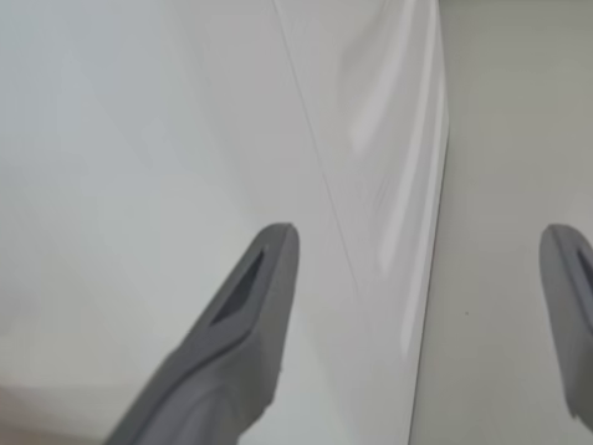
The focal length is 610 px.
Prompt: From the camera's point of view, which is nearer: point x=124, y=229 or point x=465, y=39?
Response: Point x=124, y=229

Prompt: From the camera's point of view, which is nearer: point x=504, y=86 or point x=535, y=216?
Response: Point x=535, y=216

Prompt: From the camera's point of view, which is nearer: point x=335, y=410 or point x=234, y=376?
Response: Point x=234, y=376

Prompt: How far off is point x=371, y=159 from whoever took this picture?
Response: Roughly 32.4cm

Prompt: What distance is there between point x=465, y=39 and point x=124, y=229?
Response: Roughly 69.3cm

